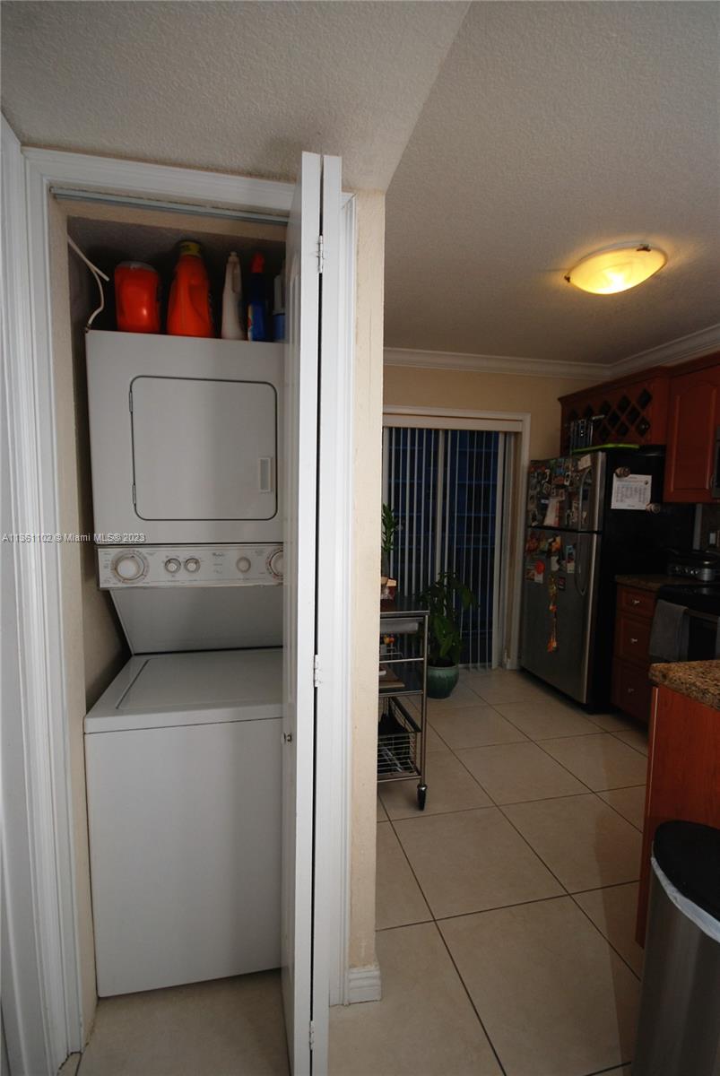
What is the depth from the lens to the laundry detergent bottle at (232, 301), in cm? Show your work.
Opposite edges: (232, 252), (232, 340)
Real size parallel to the image plane: about 25.6 cm
Apparent size = 340 - 252 = 88 px
Focal length: about 450 px
Depth = focal length * real size / apparent size = 450 * 25.6 / 88 = 130.9 cm
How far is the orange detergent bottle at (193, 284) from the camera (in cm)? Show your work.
Opposite edges: (190, 241), (189, 337)
Real size parallel to the image plane: about 27.5 cm
Apparent size = sqrt((190 - 189)^2 + (337 - 241)^2) = 96 px
Depth = focal length * real size / apparent size = 450 * 27.5 / 96 = 128.9 cm
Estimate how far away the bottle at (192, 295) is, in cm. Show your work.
Opposite edges: (190, 241), (189, 337)
Real size parallel to the image plane: about 27.5 cm
Apparent size = sqrt((190 - 189)^2 + (337 - 241)^2) = 96 px
Depth = focal length * real size / apparent size = 450 * 27.5 / 96 = 128.9 cm
